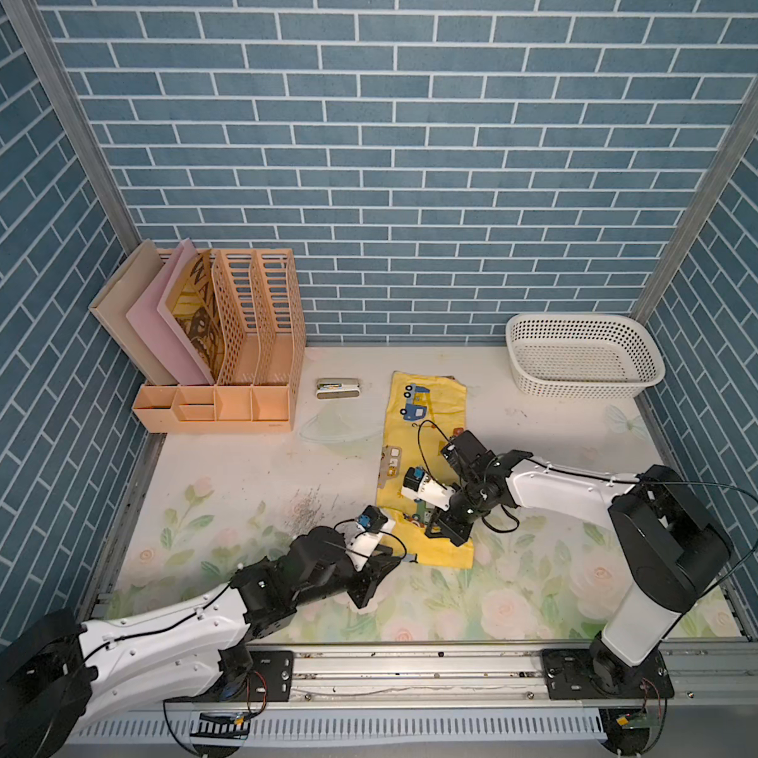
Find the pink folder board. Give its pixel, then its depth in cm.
(145, 316), 90.5 cm
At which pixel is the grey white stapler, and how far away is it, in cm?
(324, 388), 111.2 cm
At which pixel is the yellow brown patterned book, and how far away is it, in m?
(197, 303), 1.020 m
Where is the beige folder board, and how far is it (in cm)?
(115, 302), 90.2 cm
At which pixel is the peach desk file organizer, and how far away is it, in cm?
(256, 388), 102.9 cm
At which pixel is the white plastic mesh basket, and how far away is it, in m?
(551, 354), 1.212 m
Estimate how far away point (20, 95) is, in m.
0.719
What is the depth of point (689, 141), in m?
0.874
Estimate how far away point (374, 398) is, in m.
1.121
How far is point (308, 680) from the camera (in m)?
0.756
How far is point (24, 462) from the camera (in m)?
0.720
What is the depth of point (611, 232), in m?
1.020
